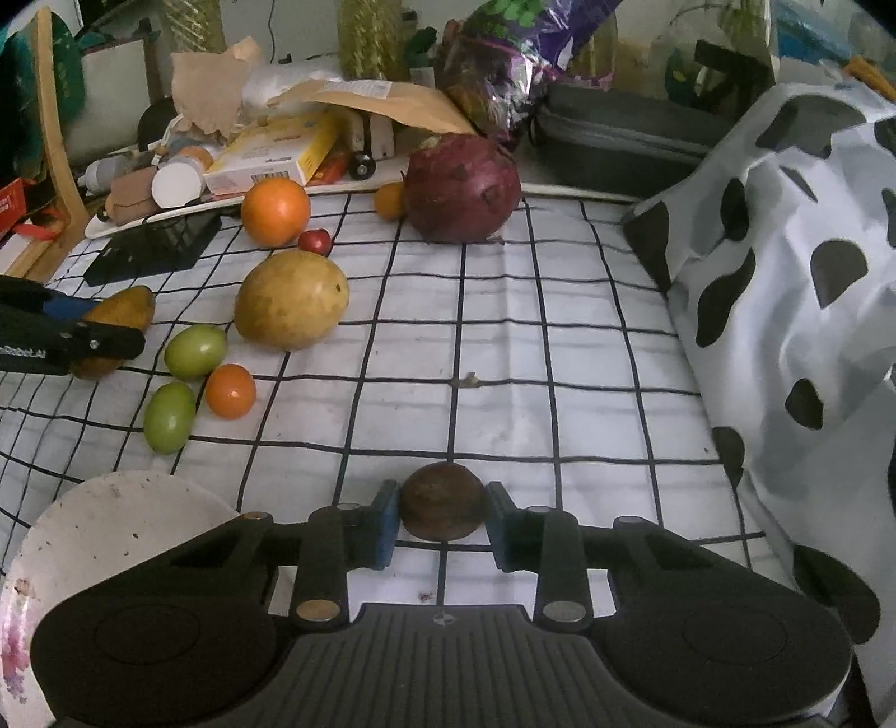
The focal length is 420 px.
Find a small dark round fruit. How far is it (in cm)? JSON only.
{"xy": [443, 499], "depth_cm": 13.5}
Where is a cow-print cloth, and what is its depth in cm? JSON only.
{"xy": [770, 253], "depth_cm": 16.2}
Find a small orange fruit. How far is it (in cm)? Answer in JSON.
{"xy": [228, 387], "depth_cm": 18.6}
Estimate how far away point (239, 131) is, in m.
0.35
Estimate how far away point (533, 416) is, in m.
0.19
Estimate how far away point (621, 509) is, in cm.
16.2
